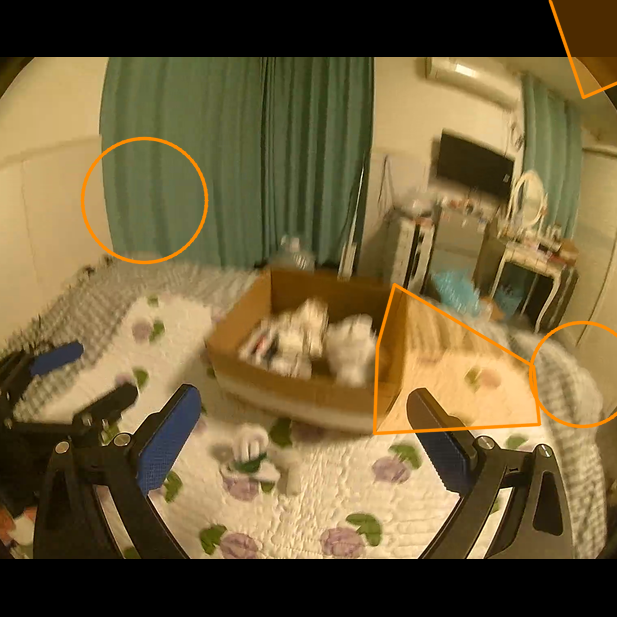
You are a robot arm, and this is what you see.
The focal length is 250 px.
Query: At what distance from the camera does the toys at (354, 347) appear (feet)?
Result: 1.0 feet.
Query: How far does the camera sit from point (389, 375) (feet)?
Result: 0.9 feet.
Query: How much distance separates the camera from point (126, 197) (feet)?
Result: 2.3 feet.
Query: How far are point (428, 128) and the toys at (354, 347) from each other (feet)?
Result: 6.5 feet.
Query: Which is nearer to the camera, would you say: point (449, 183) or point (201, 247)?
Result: Point (201, 247).
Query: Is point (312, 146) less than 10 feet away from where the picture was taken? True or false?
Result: True.
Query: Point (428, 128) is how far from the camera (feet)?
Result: 4.5 feet.
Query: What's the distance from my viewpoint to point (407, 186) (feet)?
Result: 5.5 feet.
